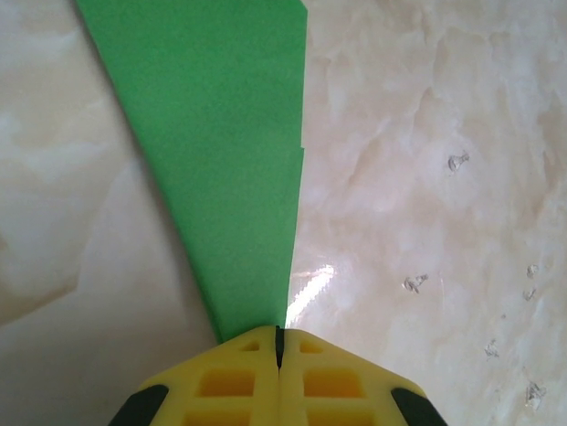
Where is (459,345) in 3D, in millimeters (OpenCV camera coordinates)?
(68, 51, 138)

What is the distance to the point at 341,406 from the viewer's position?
0.058m

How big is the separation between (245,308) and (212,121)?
0.049 m

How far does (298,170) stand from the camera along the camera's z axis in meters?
0.104

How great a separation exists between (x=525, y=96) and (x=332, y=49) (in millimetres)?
119

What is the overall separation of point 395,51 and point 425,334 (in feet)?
0.335

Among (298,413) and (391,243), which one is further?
(391,243)

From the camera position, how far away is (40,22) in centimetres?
7.4

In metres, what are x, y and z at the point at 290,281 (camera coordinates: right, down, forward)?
(0.002, 0.019, 0.101)

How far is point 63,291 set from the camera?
0.073 metres

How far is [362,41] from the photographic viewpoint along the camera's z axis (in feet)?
0.400

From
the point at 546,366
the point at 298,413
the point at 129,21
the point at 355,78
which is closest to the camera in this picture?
the point at 298,413

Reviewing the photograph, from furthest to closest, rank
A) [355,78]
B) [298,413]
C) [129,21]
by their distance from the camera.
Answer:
[355,78] > [129,21] > [298,413]

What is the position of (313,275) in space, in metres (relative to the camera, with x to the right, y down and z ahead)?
(0.009, 0.018, 0.105)

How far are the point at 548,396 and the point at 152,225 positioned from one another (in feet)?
0.644

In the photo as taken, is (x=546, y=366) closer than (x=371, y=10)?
No

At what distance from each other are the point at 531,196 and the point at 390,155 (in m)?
0.096

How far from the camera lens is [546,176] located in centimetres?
18.2

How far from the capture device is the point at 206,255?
8.9 cm

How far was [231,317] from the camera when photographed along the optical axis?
0.298ft

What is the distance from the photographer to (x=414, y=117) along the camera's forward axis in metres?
0.133

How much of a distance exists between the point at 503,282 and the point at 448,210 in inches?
1.86
